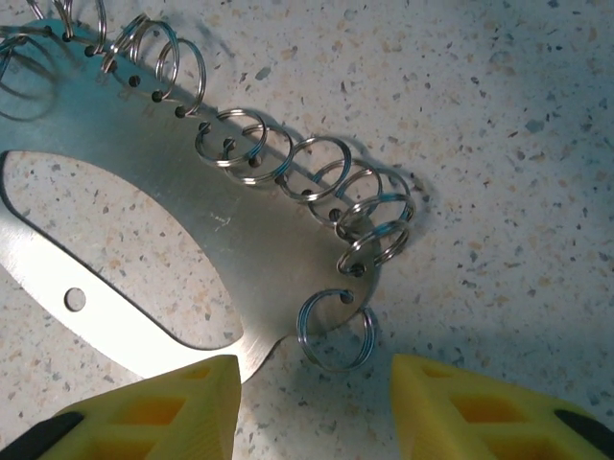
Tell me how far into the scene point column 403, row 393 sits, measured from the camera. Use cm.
8.2
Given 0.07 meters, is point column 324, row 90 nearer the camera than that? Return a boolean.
False
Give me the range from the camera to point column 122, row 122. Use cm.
12.5
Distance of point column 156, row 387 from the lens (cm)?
7.3
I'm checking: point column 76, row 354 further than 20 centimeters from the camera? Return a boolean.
False
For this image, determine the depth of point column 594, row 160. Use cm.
10.8
